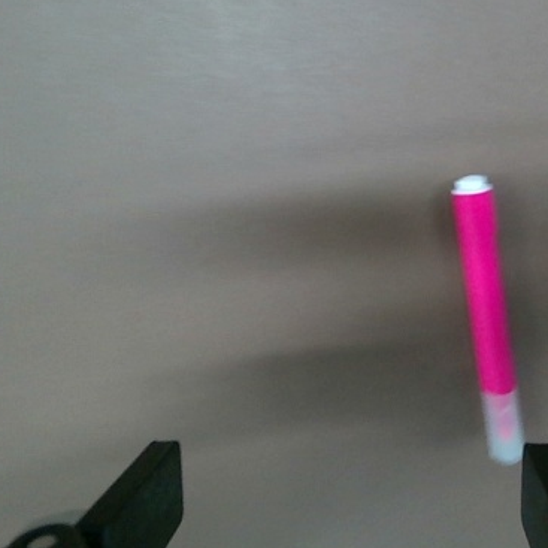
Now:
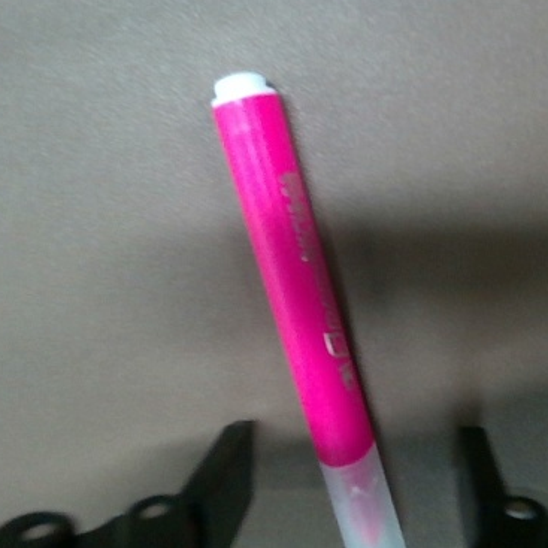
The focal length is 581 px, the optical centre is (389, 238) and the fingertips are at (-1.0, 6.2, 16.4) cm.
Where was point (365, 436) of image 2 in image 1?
[513, 382]
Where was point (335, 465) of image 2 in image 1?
[494, 394]
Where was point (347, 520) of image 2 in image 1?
[494, 425]
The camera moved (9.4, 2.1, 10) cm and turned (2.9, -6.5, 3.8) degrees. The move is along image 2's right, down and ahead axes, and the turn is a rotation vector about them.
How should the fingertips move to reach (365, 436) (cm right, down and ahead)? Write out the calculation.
Match in image 1: (513, 382)
Lens distortion: small
With the camera's turn undone = (513, 382) rotated by (-2.9, 6.5, -3.8) degrees = (597, 408)
Shift in x = 597 - 365 = 232 px
Pixels from centre = 597 - 389 = 208 px
Depth = (focal length * move right - pixels from centre * move ahead) / shift = (581 * 9.4 - 208 * 10) / 232 = (5461.4 - 2080) / 232 = 3381.4 / 232 = 14.6 cm
Right of the camera = (x - centre x) * depth / focal length = (365 - 389) * 14.6 / 581 = -0.6 cm
Down from the camera = (y - centre y) * depth / focal length = (436 - 238) * 14.6 / 581 = 5.0 cm
From the fingertips = (right, down, depth) - fingertips = (-0.6, 5.0, 14.6) - (-1.0, 6.2, 16.4) = (0.4, -1.2, -1.8) cm
If I closed now, would that point be between the fingertips? maybe
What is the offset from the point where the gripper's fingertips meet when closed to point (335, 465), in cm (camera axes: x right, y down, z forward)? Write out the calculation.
Match in image 1: (494, 394)
Lens distortion: small
With the camera's turn undone = (494, 394) rotated by (-2.9, 6.5, -3.8) degrees = (578, 421)
Shift in x = 578 - 335 = 243 px
Pixels from centre = 578 - 389 = 189 px
Depth = (focal length * move right - pixels from centre * move ahead) / shift = (581 * 9.4 - 189 * 10) / 243 = (5461.4 - 1890) / 243 = 3571.4 / 243 = 14.7 cm
Right of the camera = (x - centre x) * depth / focal length = (335 - 389) * 14.7 / 581 = -1.4 cm
Down from the camera = (y - centre y) * depth / focal length = (465 - 238) * 14.7 / 581 = 5.7 cm
From the fingertips = (right, down, depth) - fingertips = (-1.4, 5.7, 14.7) - (-1.0, 6.2, 16.4) = (-0.4, -0.5, -1.7) cm
If I closed now, would that point be between the fingertips? yes
